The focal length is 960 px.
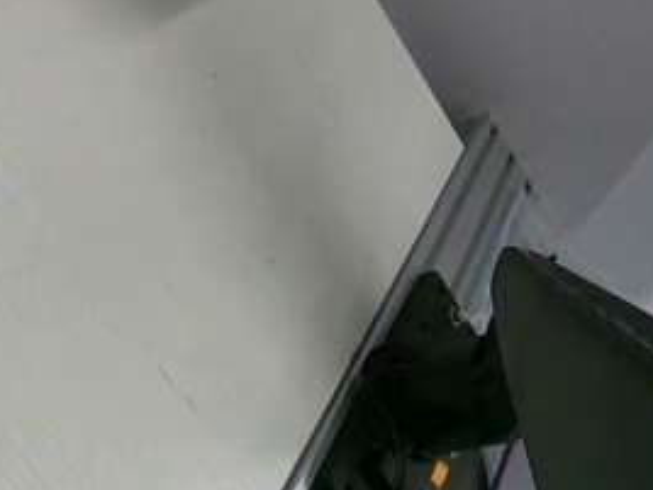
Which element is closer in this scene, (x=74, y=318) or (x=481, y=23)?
(x=74, y=318)

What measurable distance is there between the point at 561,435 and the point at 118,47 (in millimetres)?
403

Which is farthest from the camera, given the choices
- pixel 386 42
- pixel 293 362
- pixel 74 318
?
pixel 386 42

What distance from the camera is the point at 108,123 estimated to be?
0.467 meters

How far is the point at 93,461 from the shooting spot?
40.9 centimetres

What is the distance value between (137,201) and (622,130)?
0.461 m

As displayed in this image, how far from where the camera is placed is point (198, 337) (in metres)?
0.481

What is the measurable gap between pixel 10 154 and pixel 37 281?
5.8 centimetres

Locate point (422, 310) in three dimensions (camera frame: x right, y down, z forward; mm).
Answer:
(61, 41, 636)

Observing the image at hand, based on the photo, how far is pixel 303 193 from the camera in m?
0.587

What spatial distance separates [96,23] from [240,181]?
0.400 feet

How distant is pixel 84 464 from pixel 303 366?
0.166m

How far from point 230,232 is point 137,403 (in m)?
0.119

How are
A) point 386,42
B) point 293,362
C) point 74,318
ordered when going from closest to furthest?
point 74,318
point 293,362
point 386,42

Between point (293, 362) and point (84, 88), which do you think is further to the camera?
point (293, 362)

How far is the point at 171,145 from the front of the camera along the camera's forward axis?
501 mm

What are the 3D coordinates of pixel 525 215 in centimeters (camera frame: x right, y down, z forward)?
(16.5, -2.6, 82.9)

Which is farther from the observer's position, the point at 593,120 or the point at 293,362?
the point at 593,120

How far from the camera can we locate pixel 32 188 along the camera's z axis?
0.418 m

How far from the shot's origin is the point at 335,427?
55.0 cm

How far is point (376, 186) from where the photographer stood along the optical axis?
2.163ft

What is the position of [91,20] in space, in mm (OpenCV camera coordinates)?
(-121, -115, 475)

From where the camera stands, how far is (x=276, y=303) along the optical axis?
54.0 cm
